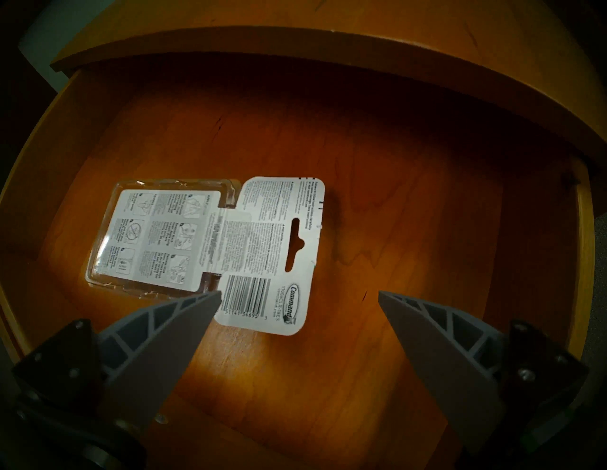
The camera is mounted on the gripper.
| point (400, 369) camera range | 5.2 in |
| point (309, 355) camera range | 5.6 in |
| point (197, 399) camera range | 5.6 in |
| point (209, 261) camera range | 5.5 in |
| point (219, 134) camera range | 8.3 in |
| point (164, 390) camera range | 2.7 in |
